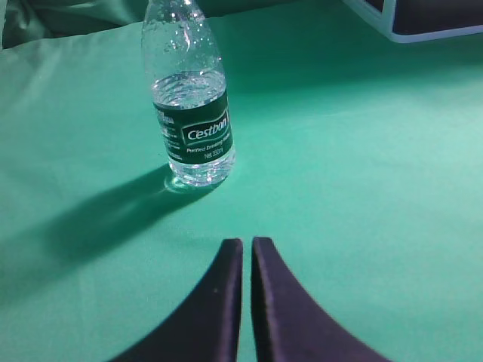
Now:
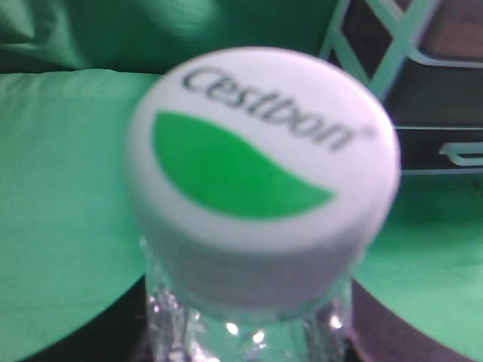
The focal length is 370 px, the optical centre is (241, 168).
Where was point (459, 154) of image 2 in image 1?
out of view
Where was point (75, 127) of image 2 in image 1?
[129, 55]
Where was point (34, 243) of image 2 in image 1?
[102, 119]
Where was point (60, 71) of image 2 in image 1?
[114, 27]
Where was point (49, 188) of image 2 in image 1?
[111, 89]
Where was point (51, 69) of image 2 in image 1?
[106, 27]
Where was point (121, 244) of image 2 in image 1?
hidden
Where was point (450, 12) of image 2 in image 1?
out of view
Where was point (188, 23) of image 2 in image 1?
out of view
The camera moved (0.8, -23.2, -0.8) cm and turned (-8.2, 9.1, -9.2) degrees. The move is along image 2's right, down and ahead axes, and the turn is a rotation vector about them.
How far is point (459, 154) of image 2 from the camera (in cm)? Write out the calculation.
Match in image 1: out of view, so can't triangulate
Depth by eye ≈ 50.7 cm
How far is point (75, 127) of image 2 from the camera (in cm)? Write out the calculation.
Match in image 1: (129, 55)
Lens distortion: small
With the camera's turn undone = (129, 55) rotated by (8.2, -9.1, 9.2) degrees = (79, -39)
Disparity in y = -39 − 127 = -166 px
Pixels from centre = -39 − 168 = -207 px
Depth = (focal length × move down − pixels from centre × move ahead) / disparity = (370 × (-23.2) − (-207) × (-0.8)) / (-166) = (-8584 − 165.6) / (-166) = -8749.6 / (-166) = 52.7 cm
